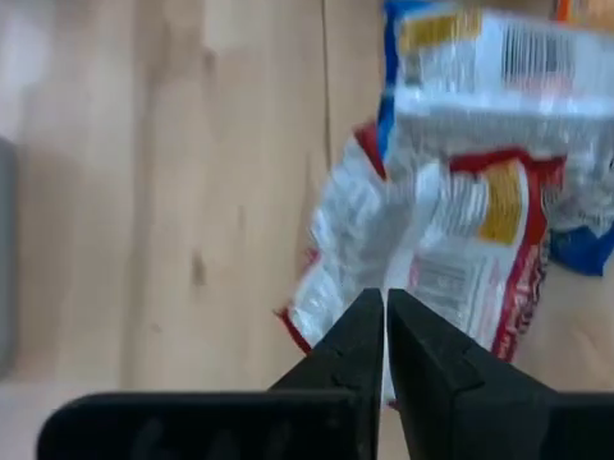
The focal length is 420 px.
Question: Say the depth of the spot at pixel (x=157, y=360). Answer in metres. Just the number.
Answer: 0.252

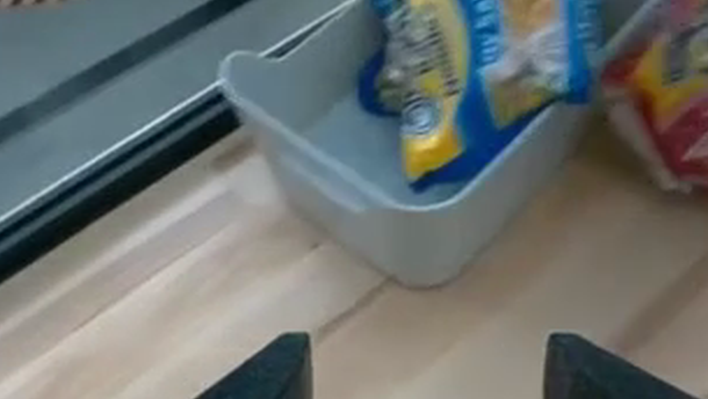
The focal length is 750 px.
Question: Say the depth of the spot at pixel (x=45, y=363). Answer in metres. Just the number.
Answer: 0.378

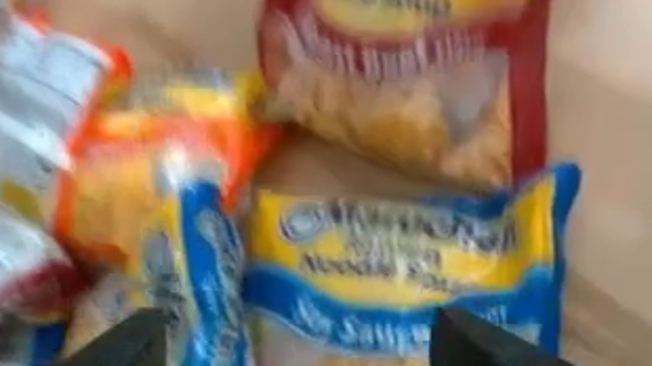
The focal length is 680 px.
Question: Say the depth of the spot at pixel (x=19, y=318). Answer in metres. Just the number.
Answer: 0.287

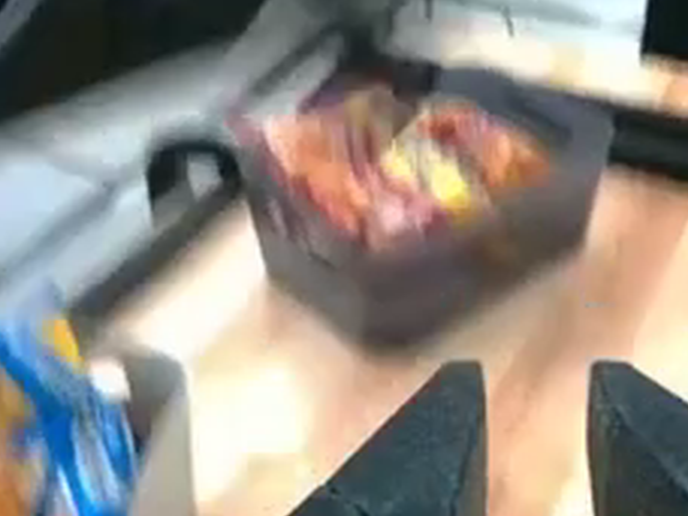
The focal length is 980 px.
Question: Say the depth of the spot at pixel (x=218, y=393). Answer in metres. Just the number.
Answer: 0.531

